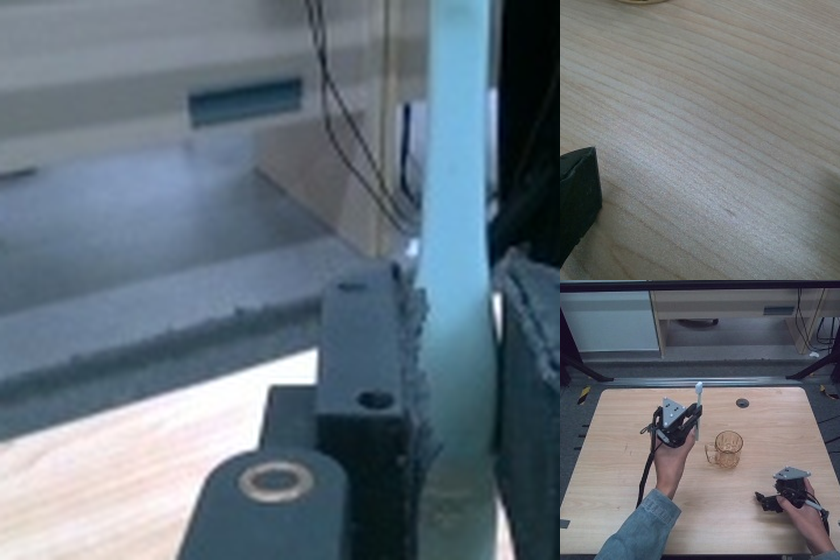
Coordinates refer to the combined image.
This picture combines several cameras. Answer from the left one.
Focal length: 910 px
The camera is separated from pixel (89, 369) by 58.9 in.
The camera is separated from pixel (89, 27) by 54.9 in.
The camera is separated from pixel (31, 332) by 62.8 in.
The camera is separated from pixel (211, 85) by 60.0 in.
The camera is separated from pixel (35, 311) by 65.0 in.
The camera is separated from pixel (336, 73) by 63.3 in.
